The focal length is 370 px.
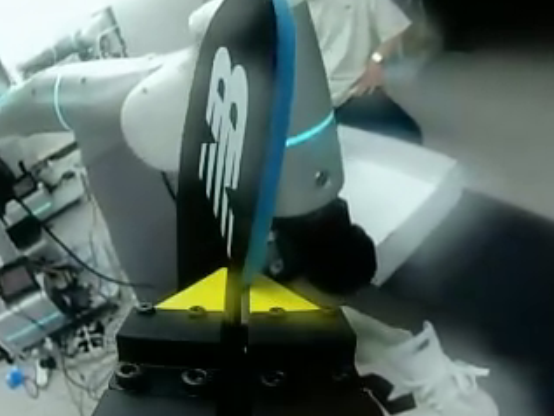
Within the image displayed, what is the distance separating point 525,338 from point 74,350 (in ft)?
6.446

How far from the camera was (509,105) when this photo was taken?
2.267 m

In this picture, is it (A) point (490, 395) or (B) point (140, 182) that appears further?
(B) point (140, 182)

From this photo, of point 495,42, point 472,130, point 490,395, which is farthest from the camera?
point 495,42

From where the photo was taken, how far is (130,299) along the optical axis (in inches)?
74.39

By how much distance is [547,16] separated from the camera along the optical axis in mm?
2918

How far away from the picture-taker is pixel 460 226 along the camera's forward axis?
0.686m

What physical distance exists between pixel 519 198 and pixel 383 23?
115.0cm

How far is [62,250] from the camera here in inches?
91.82

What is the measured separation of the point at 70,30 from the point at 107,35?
0.175 meters

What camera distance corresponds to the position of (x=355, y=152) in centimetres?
95.8

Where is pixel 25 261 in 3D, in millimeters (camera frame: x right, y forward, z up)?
(-1342, 1668, -357)

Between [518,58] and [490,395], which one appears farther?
[518,58]

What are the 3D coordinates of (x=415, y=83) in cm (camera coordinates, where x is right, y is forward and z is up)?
(126.7, 302.9, 107.0)

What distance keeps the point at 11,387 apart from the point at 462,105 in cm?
353.1

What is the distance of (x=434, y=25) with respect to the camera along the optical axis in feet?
10.673

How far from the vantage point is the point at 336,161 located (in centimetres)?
31.6

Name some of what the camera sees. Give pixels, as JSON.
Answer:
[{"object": "insole", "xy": [242, 133]}]
